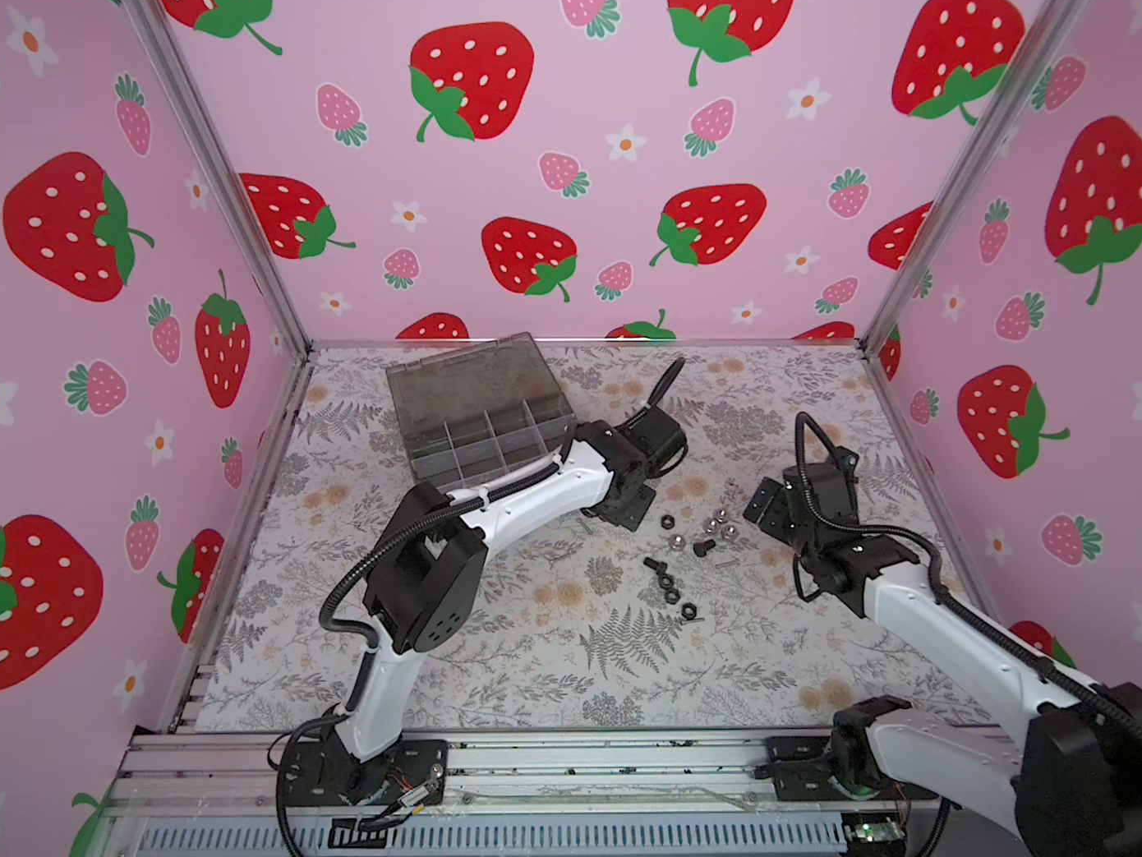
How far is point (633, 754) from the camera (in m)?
0.78
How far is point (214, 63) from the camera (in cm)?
84.4
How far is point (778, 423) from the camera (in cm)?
110.7
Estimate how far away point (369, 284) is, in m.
1.16
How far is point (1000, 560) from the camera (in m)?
0.92
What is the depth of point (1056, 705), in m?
0.43
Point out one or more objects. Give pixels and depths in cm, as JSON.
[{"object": "aluminium base rail frame", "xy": [205, 793], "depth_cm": 74.1}]
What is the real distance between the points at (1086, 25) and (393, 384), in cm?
116.6
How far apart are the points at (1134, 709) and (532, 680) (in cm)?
62.4
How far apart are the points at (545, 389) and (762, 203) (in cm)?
50.6
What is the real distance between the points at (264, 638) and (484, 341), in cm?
67.2
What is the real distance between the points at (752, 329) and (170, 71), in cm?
107.7
